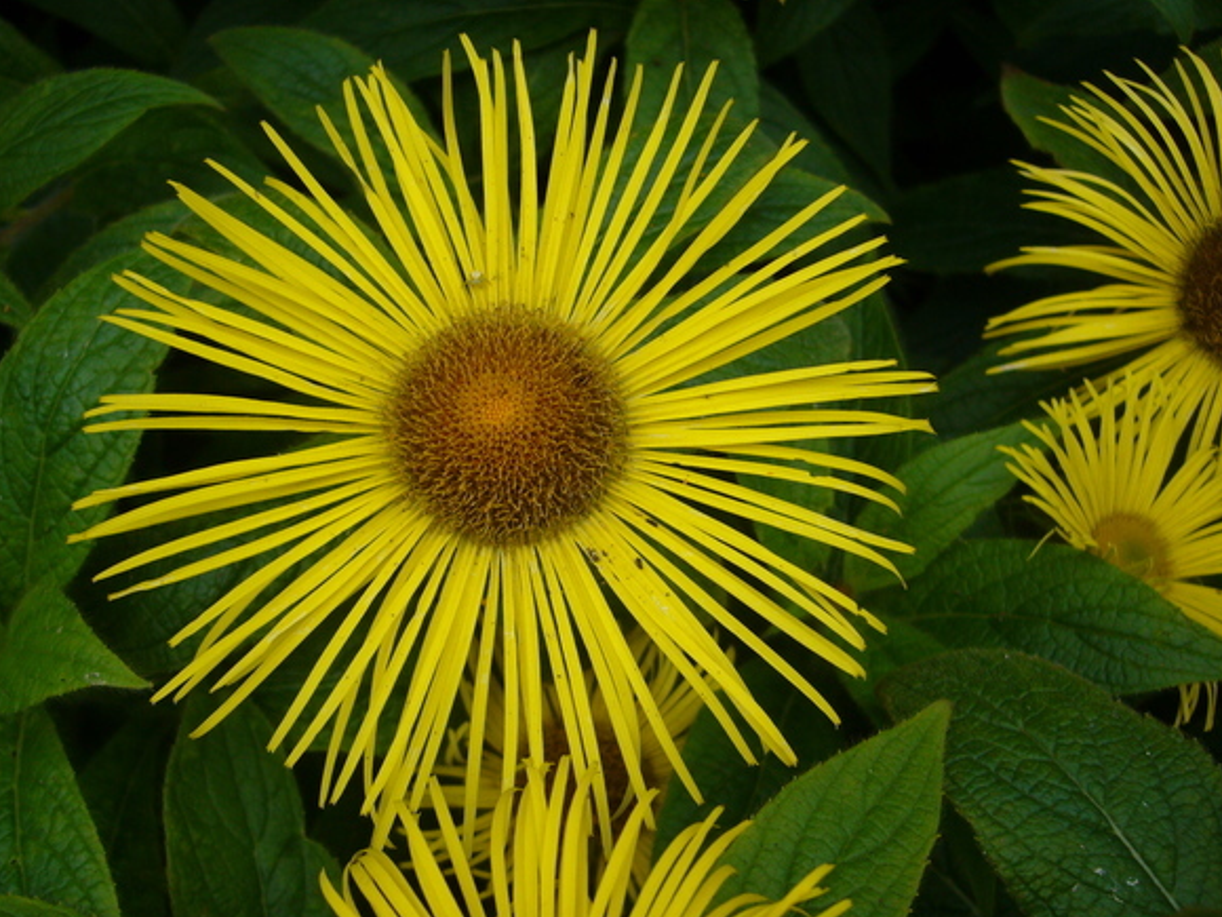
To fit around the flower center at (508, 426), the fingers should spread 25 mm.
